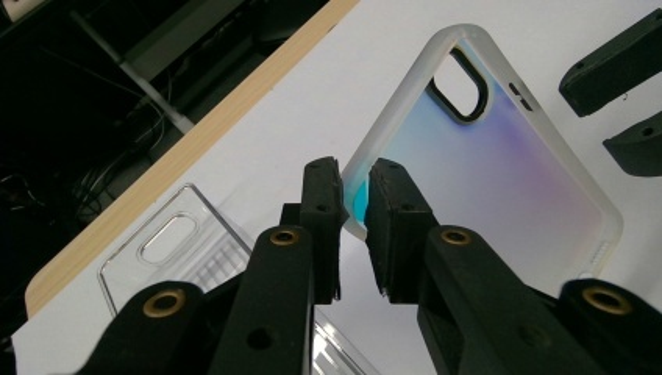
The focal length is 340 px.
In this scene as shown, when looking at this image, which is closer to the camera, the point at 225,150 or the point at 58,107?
the point at 225,150

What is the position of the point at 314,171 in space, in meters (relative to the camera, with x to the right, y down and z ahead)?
(-0.005, -0.005, 0.108)

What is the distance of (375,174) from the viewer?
0.342ft

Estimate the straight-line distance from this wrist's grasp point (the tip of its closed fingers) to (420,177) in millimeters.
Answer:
40

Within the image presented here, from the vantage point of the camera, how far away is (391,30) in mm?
411

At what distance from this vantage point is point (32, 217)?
132.9cm

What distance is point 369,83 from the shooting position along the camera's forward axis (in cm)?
37.5

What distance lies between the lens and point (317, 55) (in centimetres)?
43.9

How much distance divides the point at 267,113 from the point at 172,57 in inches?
53.34

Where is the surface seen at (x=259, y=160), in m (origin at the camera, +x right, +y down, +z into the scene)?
(-0.077, -0.030, 0.373)

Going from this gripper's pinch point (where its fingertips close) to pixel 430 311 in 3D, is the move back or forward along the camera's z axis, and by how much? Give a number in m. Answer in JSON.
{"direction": "back", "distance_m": 0.035}

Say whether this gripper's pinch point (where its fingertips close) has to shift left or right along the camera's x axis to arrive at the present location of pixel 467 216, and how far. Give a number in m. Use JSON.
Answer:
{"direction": "right", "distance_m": 0.053}

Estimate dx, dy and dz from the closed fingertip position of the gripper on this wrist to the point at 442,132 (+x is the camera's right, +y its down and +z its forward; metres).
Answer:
(0.038, -0.031, 0.029)

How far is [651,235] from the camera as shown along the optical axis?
208 millimetres

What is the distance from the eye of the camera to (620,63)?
137 millimetres

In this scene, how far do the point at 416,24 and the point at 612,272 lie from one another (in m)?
0.323

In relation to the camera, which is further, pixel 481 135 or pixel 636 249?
pixel 636 249

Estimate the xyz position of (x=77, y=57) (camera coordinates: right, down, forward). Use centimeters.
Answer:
(-107.9, -55.7, 143.3)

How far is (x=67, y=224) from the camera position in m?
1.377

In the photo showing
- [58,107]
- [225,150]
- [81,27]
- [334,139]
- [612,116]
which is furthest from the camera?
[58,107]

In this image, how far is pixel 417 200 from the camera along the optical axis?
0.087 m

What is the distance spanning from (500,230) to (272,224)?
208 millimetres

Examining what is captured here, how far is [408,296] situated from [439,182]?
0.070 meters

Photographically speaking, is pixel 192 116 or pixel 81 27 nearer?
pixel 81 27

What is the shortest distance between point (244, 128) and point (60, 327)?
284mm

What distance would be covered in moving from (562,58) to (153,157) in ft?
5.331

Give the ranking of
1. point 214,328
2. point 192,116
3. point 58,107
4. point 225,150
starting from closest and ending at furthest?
point 214,328
point 225,150
point 58,107
point 192,116
